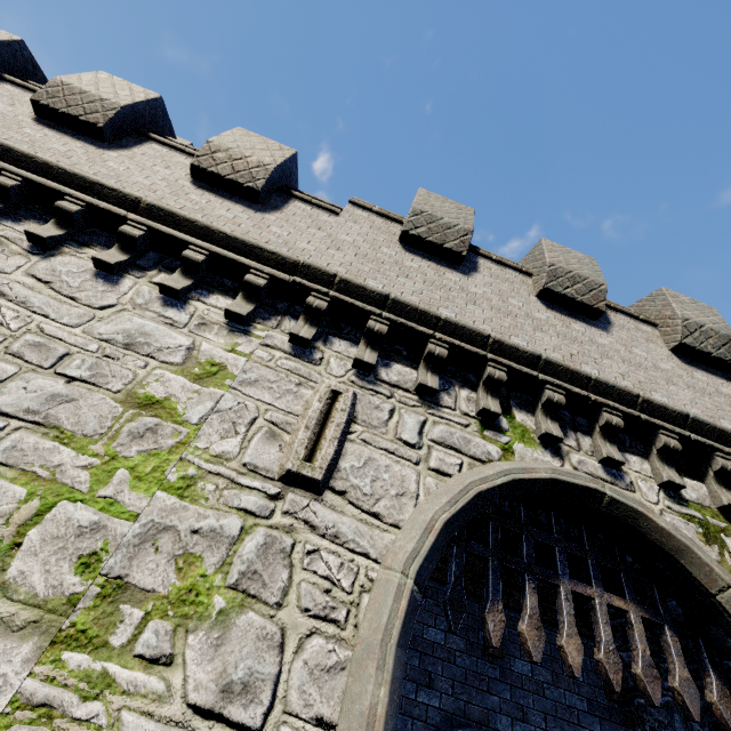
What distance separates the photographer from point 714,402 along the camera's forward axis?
667cm

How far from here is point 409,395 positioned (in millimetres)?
5367

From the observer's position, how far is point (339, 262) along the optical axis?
625cm

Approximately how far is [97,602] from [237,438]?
1.79m

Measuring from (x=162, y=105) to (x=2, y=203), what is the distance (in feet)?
13.0

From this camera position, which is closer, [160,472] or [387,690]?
[387,690]

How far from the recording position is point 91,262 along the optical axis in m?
5.39

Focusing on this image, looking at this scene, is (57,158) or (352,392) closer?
(352,392)

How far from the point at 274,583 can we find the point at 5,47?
11137 mm

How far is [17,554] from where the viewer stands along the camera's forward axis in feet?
9.95

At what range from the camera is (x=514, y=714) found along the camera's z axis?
17.5ft

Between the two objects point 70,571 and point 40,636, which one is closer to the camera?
point 40,636

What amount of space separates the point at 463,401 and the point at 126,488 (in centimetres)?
439

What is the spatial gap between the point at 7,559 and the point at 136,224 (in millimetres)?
4616

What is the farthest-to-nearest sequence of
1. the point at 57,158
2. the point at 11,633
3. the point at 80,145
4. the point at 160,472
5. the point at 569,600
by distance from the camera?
the point at 80,145
the point at 57,158
the point at 569,600
the point at 160,472
the point at 11,633

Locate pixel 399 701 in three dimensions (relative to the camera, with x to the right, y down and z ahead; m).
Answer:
(0.28, 2.76, 3.00)

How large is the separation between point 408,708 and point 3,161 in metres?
10.1

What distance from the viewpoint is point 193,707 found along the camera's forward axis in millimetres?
2721

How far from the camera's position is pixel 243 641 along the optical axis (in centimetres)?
305

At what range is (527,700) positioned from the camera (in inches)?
215

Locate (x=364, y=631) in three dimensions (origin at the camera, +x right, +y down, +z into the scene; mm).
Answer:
(-5, 2347, 3230)

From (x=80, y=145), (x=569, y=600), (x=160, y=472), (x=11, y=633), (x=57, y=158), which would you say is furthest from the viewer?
(x=80, y=145)

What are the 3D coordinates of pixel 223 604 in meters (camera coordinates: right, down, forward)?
(-1.23, 2.07, 3.17)
